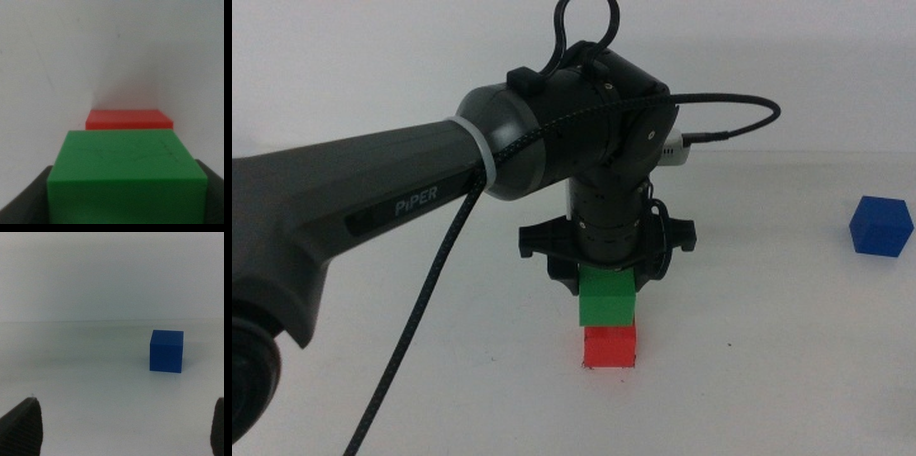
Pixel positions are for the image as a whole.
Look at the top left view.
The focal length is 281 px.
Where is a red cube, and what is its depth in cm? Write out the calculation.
Location: (129, 119)
Edges: (86, 119), (170, 119)
Apparent span = 170 - 86 = 84 px
True span ~ 5.6 cm
Depth = focal length * true span / apparent span = 281 * 5.6 / 84 = 18.7 cm
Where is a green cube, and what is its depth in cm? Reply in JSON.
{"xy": [127, 180], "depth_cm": 9.4}
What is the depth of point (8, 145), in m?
0.202
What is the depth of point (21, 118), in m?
0.200
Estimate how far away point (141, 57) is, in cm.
20.2
